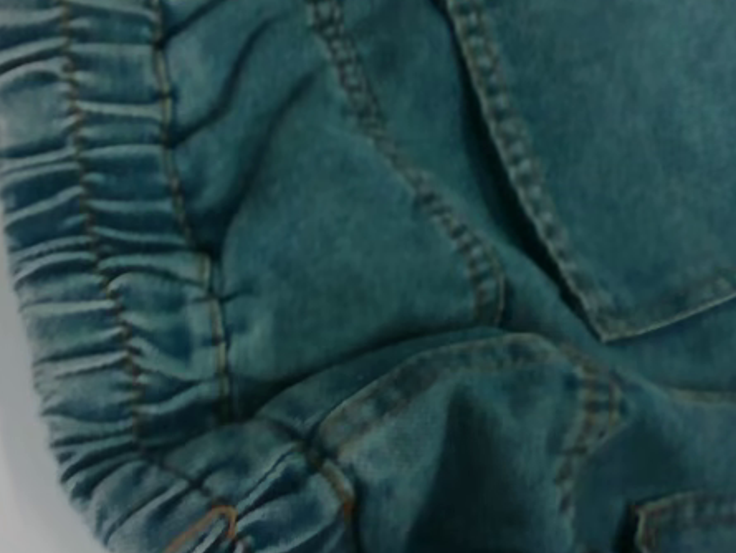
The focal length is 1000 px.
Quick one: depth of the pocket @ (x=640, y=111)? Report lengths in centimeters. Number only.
29.9
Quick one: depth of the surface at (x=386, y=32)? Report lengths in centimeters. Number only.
26.5
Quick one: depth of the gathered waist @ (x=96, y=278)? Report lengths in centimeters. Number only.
21.9
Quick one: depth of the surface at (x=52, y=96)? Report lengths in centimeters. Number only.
21.9
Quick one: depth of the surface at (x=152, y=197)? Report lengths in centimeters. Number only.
22.7
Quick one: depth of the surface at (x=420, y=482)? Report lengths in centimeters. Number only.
22.4
